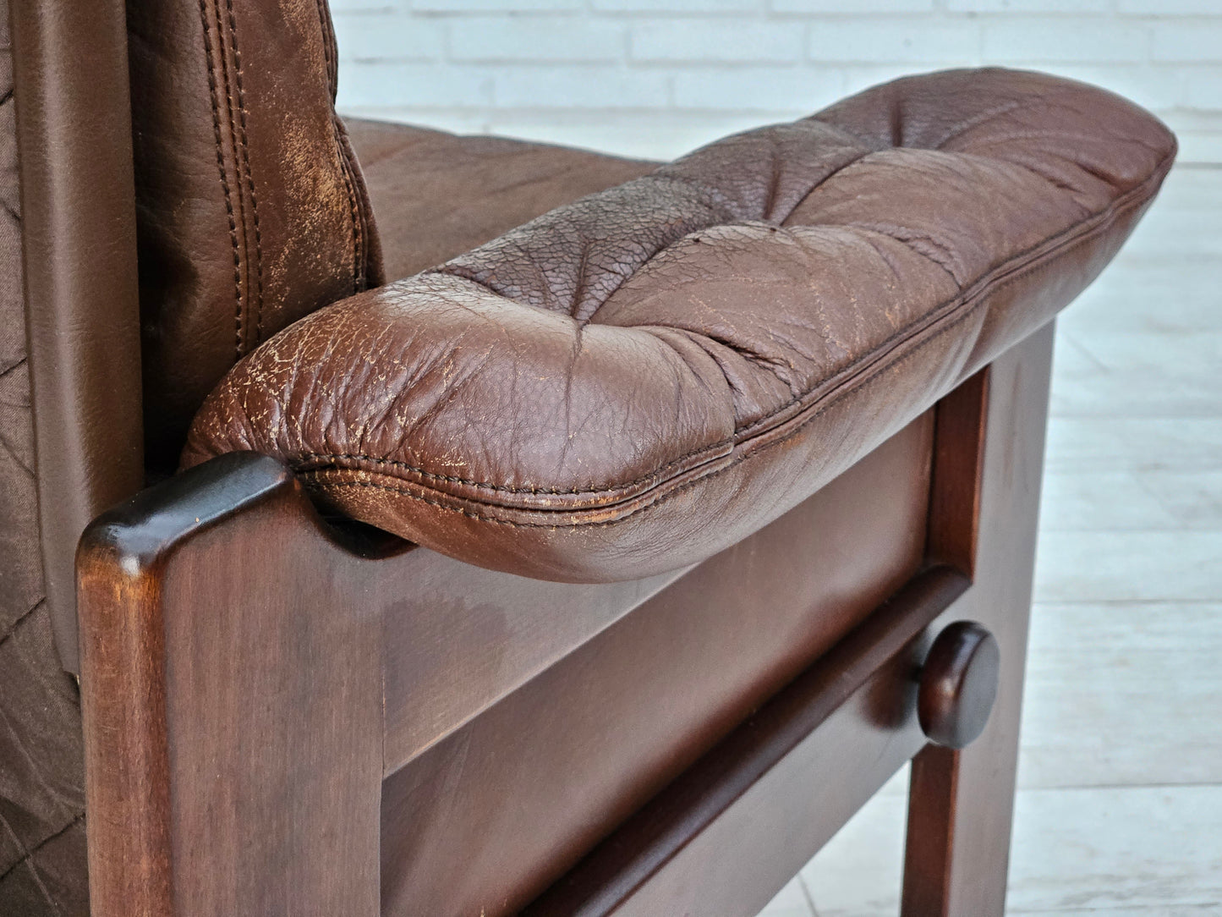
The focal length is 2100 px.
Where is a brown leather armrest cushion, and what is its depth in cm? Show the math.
Location: (698, 326)
Endpoints: (184, 458), (1175, 143)
Span in the image = sqrt((1175 - 184)^2 + (458 - 143)^2) = 1040 px
Real span ≈ 35.1 cm
Distance from the camera = focal length * real span / span in the image = 2100 * 35.1 / 1040 = 70.9 cm
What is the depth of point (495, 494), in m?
0.621
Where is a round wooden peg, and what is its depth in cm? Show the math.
Location: (958, 685)
Endpoints: (945, 746), (972, 621)
Span in the image = sqrt((972 - 945)^2 + (746 - 621)^2) = 128 px
Real span ≈ 5.8 cm
Distance from the camera = focal length * real span / span in the image = 2100 * 5.8 / 128 = 95.2 cm
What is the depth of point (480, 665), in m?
0.695
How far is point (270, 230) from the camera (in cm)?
66.7
